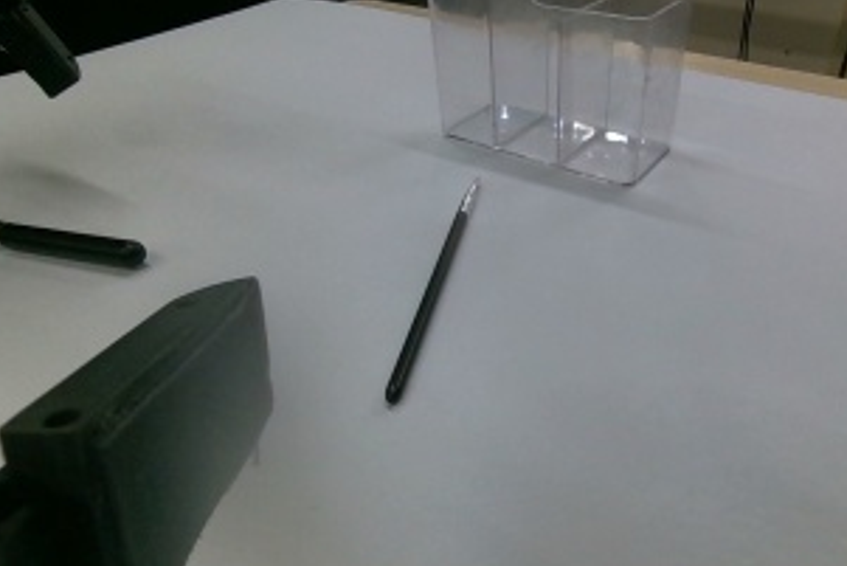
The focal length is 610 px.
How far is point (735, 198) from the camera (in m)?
0.303
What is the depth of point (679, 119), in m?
0.379
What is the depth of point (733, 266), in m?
0.260
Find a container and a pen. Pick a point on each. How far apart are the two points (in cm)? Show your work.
Container: pixel (558, 18), depth ≈ 28.4 cm
Pen: pixel (400, 375), depth ≈ 21.1 cm
Gap across the image ≈ 16.4 cm
Depth gap = 28.4 - 21.1 = 7.3 cm
Distance = sqrt(gap across the image^2 + depth gap^2) = sqrt(16.4^2 + 7.3^2) = 18.0 cm
